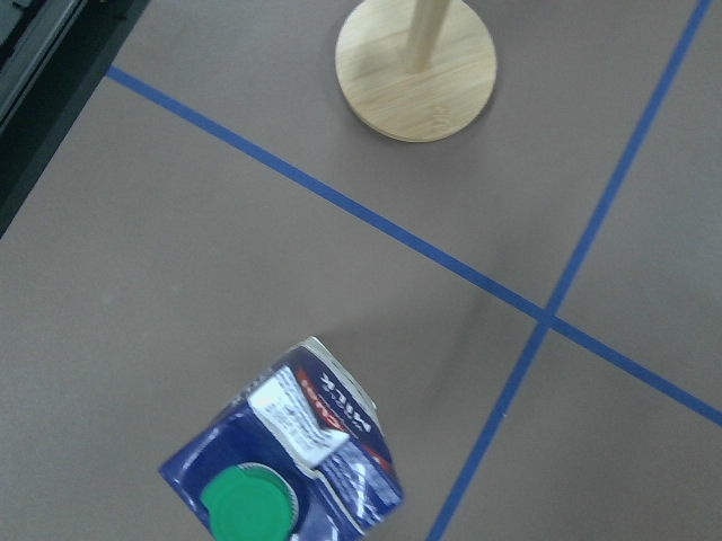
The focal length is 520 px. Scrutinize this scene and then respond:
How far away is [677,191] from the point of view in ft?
1.332

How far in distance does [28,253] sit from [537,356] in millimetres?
383

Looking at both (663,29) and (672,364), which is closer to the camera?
(672,364)

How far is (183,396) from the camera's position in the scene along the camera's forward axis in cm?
37.7

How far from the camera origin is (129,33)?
41.6cm

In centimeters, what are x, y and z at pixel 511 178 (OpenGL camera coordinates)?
(11.4, 7.2, -40.0)

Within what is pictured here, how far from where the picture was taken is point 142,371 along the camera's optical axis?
1.238 feet

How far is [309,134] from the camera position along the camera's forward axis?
39.9cm

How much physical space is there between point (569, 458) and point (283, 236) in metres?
0.266

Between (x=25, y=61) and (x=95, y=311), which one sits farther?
(x=25, y=61)

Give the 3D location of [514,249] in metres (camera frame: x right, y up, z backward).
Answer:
(0.116, 0.018, -0.396)

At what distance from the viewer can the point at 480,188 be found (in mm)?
398

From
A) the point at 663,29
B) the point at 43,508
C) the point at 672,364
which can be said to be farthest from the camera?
the point at 663,29

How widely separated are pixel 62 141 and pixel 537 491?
438mm

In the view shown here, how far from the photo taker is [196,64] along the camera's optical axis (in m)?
0.403

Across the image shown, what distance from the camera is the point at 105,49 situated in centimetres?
41.7

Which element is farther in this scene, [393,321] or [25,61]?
[25,61]

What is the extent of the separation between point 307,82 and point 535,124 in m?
0.178

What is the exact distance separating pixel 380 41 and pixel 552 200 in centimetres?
18.0

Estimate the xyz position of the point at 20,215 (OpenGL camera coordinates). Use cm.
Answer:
(-25.3, 4.3, -38.9)

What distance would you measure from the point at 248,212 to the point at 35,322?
172 mm

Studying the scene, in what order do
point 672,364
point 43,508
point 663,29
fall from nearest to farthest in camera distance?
point 43,508 < point 672,364 < point 663,29

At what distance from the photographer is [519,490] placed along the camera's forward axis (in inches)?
15.03
